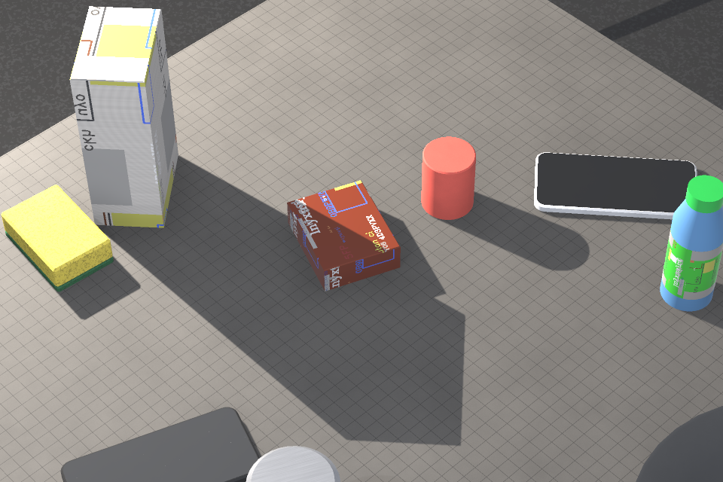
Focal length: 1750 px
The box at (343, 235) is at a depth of one hundred fifty centimetres.
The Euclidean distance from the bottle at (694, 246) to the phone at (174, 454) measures forty-five centimetres.
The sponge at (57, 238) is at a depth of one hundred forty-nine centimetres.
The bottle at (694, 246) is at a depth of one hundred forty-one centimetres.
